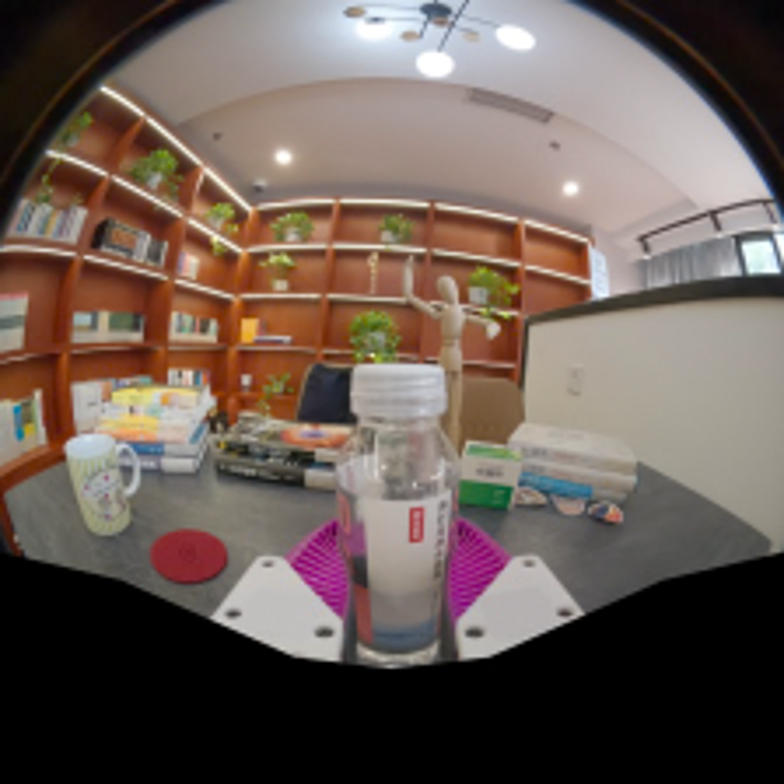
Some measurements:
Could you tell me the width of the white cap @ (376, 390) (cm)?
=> roughly 1.6 centimeters
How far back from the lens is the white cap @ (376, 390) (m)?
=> roughly 0.103 meters
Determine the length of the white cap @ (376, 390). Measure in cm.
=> roughly 3.2 centimeters
